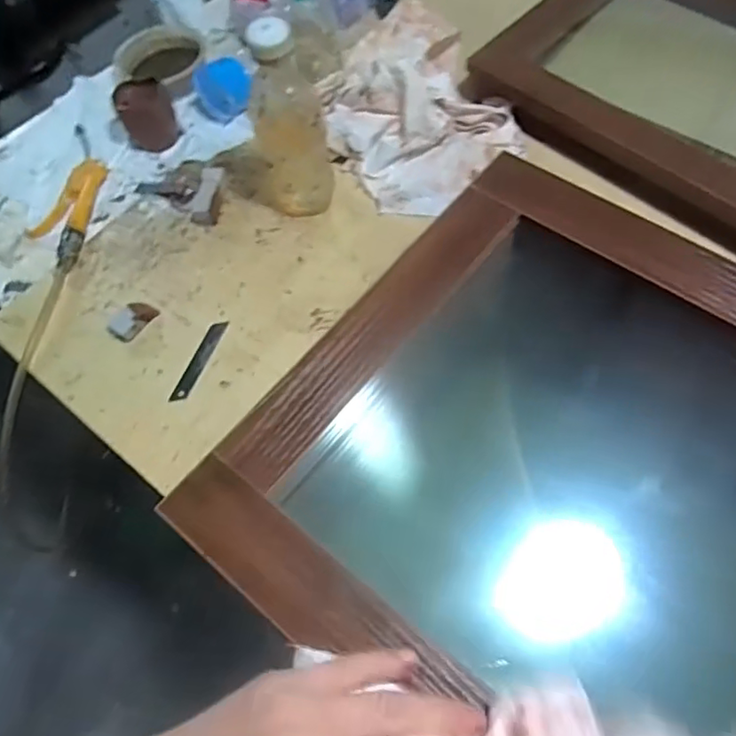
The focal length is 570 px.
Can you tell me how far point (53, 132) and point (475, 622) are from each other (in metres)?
0.846

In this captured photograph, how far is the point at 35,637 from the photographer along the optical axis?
1.388 m

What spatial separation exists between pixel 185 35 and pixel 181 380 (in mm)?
592

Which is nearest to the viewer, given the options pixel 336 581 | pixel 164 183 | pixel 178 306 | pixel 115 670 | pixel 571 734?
pixel 571 734

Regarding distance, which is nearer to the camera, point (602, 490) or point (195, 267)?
point (602, 490)

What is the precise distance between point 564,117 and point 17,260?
678mm

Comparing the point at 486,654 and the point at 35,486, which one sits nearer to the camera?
the point at 486,654

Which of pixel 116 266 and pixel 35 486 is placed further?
pixel 35 486

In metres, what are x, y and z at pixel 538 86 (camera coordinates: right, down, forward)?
(0.203, -0.334, 0.687)

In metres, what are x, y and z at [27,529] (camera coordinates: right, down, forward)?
(-0.853, 0.407, 1.449)

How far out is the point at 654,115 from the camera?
1.024m

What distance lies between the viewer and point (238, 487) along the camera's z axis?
318 mm

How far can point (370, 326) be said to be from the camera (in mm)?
370

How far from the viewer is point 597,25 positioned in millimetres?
993

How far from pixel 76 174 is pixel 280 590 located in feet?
2.150

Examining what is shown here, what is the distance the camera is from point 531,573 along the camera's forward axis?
1.914ft

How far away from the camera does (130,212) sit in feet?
2.335

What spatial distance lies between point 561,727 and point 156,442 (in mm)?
441

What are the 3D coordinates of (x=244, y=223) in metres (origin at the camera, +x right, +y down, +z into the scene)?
(-0.145, -0.170, 0.686)

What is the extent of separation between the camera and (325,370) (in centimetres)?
35.8

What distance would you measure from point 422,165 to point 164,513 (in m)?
0.484

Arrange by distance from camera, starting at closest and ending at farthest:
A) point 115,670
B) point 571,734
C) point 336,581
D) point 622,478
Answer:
point 571,734
point 336,581
point 622,478
point 115,670

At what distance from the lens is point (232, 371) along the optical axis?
59.7 centimetres
